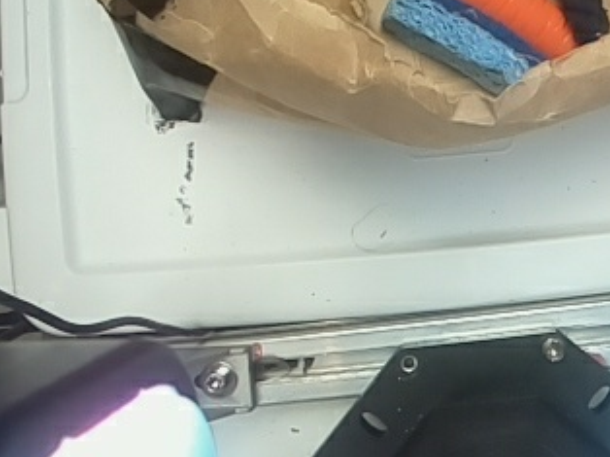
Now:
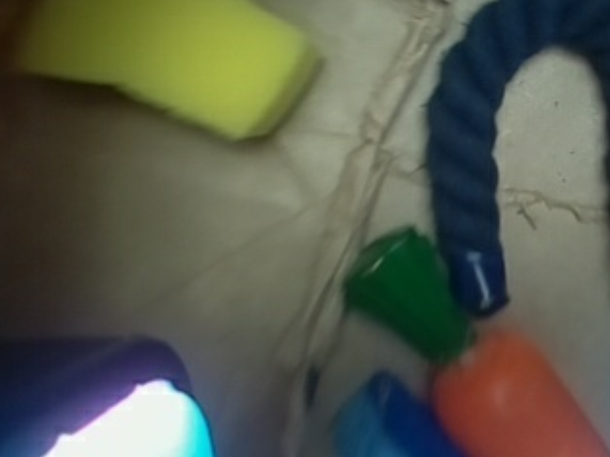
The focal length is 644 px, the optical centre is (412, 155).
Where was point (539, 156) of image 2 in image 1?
out of view
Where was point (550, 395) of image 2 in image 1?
out of view
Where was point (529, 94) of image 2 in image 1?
out of view
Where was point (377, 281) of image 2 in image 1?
out of view
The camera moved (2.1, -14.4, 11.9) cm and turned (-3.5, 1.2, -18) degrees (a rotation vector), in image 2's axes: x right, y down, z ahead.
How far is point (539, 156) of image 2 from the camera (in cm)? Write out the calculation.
Same point in image 1: out of view, so can't triangulate
Depth by eye ≈ 16.5 cm
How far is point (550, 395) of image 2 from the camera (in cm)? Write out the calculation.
Same point in image 1: out of view, so can't triangulate
Depth by eye ≈ 14.6 cm
